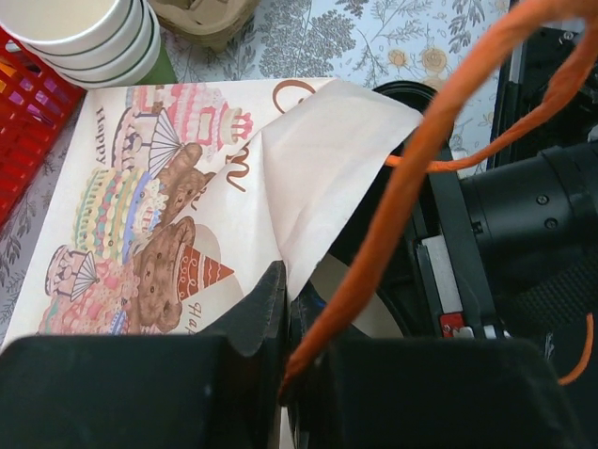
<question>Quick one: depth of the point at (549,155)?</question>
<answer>14.3 cm.</answer>
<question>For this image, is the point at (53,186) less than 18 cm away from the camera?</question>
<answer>Nope.</answer>
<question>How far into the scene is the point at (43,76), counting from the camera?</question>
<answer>32.1 cm.</answer>
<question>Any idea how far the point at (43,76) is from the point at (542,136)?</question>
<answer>47.4 cm.</answer>
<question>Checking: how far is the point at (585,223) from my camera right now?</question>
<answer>13.0 cm.</answer>
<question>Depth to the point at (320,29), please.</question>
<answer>40.6 cm.</answer>
